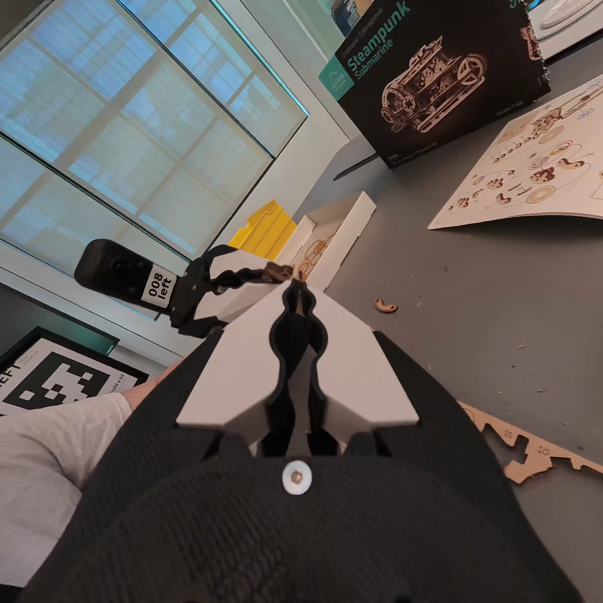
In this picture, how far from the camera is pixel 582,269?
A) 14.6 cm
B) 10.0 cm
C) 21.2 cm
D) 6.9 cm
A)
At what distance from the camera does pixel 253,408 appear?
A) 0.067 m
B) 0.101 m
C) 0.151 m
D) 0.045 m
A)
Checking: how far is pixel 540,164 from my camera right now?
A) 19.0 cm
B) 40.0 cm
A)
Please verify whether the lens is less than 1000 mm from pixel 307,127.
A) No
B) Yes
A)
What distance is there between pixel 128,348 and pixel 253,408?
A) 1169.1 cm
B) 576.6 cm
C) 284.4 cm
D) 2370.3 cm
C)
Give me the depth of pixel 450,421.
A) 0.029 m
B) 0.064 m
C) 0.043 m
B)
